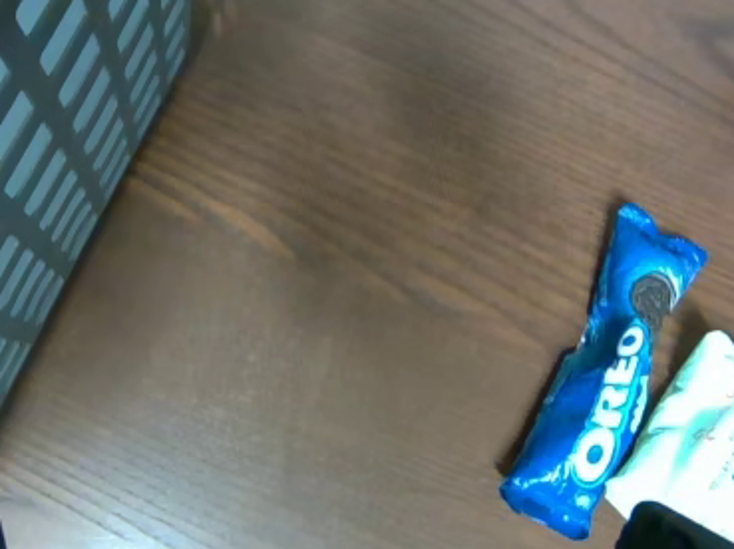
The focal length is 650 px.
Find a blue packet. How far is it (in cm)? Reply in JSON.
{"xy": [587, 424], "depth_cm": 34.2}
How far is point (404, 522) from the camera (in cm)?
36.5
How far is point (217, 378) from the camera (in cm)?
36.6
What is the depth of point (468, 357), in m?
0.38
